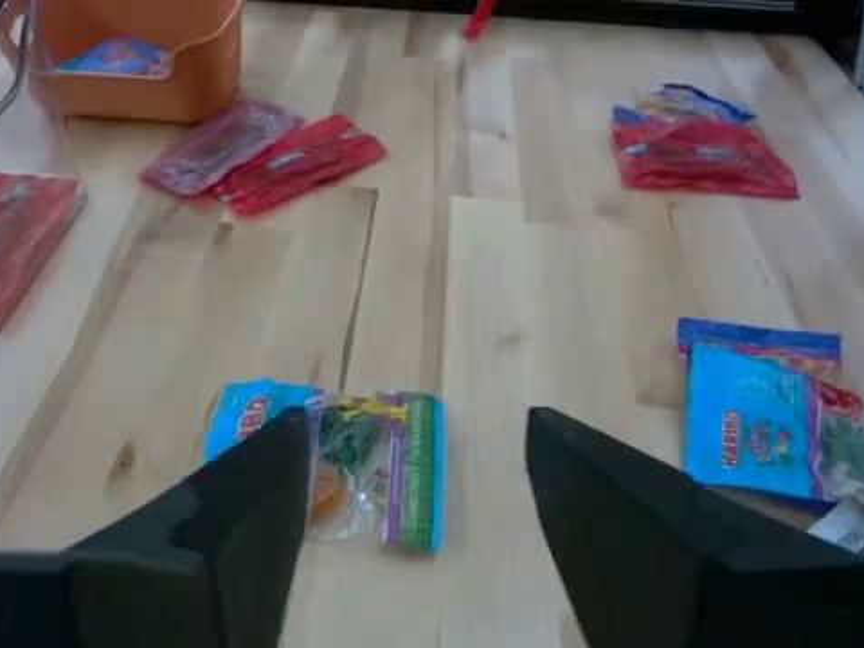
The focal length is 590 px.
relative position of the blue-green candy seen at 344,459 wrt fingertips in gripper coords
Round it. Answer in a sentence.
In the tool frame, the blue-green candy seen at 344,459 is offset from the fingertips by 2cm to the left, 7cm down and 11cm forward.

